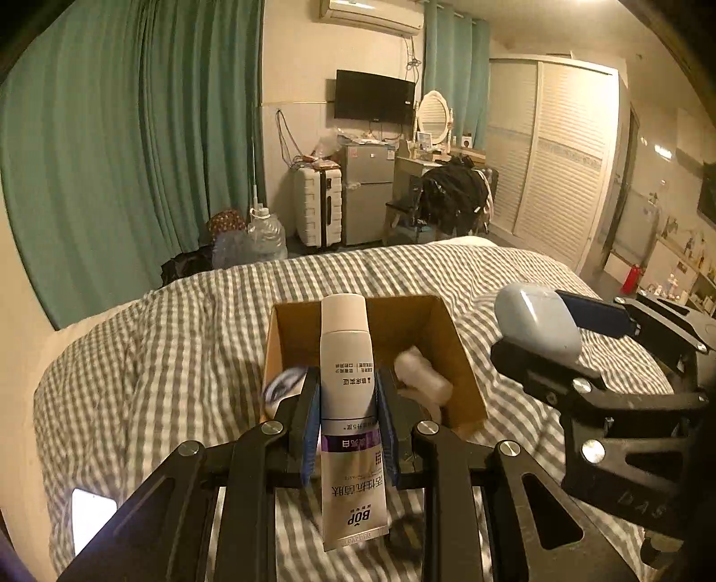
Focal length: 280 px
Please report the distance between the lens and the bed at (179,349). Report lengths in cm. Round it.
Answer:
31 cm.
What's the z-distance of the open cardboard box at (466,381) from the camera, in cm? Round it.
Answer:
27 cm.
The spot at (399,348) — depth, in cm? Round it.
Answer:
41 cm.
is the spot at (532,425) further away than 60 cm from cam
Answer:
No.
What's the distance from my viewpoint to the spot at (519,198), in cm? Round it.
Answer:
220 cm.
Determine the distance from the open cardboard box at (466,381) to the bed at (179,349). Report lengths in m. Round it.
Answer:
0.35 m.
